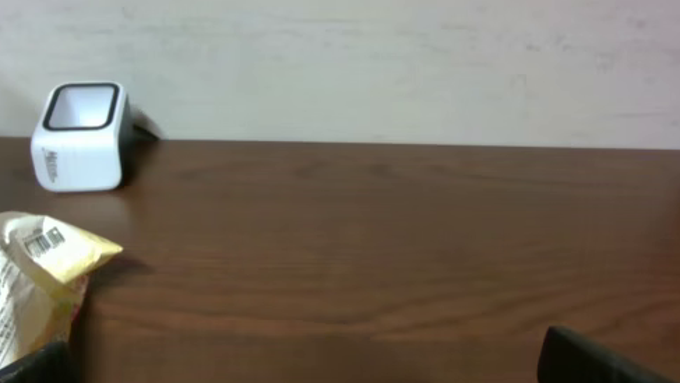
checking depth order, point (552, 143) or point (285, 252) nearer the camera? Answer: point (285, 252)
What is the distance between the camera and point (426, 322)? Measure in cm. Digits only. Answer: 32.8
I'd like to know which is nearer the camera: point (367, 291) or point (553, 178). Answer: point (367, 291)
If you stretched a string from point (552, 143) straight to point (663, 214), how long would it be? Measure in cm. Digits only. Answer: 16.7
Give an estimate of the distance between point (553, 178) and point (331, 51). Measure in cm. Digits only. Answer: 29.4
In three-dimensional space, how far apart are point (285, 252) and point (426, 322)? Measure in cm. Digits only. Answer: 13.2
